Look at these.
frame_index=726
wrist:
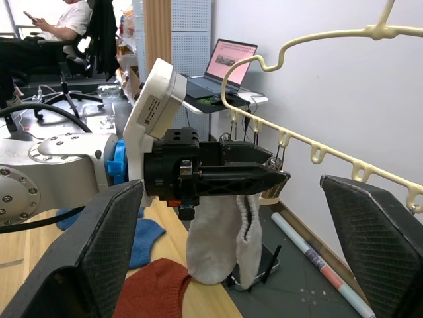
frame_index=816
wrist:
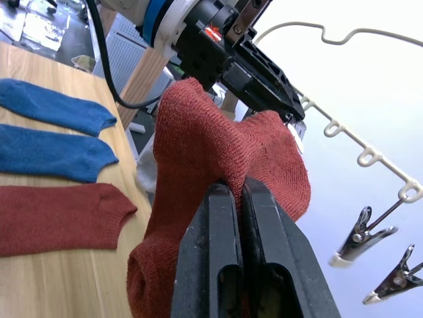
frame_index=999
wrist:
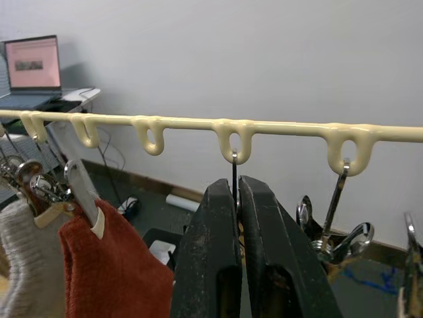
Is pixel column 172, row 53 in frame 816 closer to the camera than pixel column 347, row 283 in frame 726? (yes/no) Yes.
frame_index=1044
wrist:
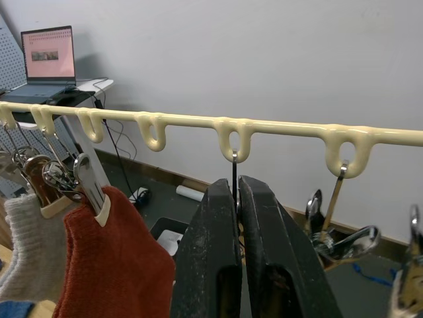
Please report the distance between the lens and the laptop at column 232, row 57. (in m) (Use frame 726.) 1.301 m.
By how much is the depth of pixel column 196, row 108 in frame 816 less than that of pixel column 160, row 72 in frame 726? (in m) 0.057 m.
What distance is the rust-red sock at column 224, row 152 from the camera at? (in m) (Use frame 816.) 0.097 m.
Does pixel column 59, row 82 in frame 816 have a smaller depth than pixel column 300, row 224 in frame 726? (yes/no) Yes.
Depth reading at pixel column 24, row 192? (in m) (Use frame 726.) 0.188 m.
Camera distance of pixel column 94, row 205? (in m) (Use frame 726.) 0.076 m.
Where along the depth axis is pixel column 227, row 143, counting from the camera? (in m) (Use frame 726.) 0.236 m.
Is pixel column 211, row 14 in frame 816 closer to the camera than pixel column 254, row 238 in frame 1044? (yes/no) No.
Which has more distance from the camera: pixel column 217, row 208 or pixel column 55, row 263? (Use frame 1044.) Pixel column 55, row 263.
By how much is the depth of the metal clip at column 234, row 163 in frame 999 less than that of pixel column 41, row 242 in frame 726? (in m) 0.287 m.
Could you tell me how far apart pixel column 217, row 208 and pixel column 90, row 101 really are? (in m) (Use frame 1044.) 1.189 m.
